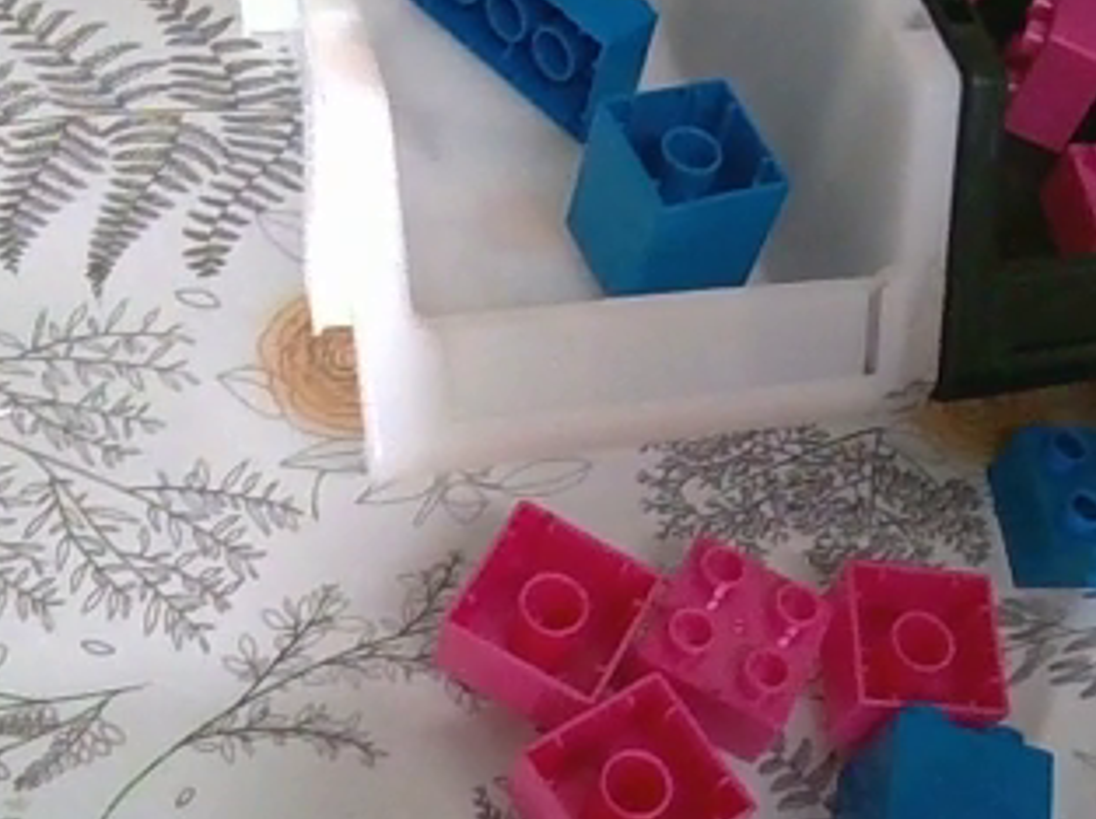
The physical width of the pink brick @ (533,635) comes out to 1.2 inches.
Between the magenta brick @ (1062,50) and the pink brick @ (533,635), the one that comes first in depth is the pink brick.
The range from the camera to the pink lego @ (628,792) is 9.7 inches.
